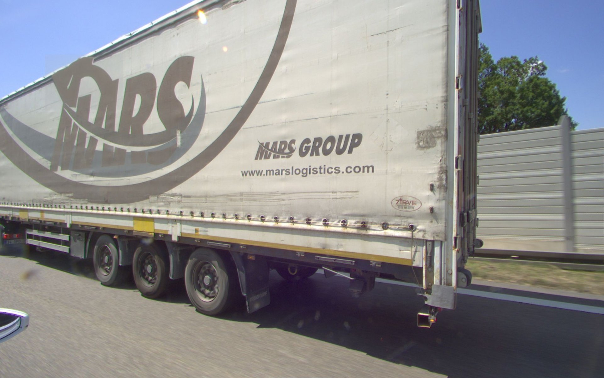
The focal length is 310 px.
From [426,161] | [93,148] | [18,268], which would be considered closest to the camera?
[426,161]

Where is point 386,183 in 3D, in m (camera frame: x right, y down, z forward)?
(0.73, -0.10, 2.69)

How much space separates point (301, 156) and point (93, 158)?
14.5ft

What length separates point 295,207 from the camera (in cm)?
318

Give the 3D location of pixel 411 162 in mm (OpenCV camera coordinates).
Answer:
(914, -258, 2589)

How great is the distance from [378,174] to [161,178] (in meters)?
3.17

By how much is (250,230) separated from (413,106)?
2.10 m

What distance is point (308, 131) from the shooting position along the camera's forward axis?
3.08 m

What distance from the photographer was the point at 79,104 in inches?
231

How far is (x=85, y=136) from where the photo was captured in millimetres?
5674

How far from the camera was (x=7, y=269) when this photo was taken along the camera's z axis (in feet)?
21.8

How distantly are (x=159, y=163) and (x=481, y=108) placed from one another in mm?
4020

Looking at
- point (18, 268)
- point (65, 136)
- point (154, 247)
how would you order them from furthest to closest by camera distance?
1. point (18, 268)
2. point (65, 136)
3. point (154, 247)

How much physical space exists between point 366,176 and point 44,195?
7265 mm

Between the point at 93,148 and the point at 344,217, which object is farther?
the point at 93,148

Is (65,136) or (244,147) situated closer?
(244,147)

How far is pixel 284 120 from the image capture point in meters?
3.26

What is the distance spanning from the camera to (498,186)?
2.37m

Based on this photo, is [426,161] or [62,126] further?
[62,126]

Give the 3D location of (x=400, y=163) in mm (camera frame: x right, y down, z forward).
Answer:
(839, -258, 2633)

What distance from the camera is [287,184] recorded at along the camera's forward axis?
3.25m

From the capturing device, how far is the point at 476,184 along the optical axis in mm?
2321

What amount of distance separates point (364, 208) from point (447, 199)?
0.69 m
